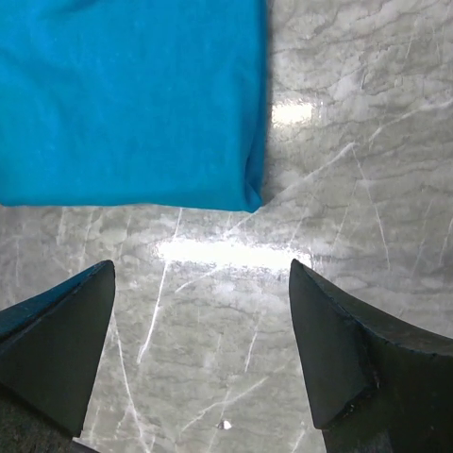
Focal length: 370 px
Query: Tool tip moves 0.05 metres along its heading. Still short of the cloth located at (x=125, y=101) afterwards? (yes/no)
Result: yes
Query: Give the lateral move that would center the gripper on the cloth. Round it. Tell me briefly.
Result: Something like 0.05 metres to the left.
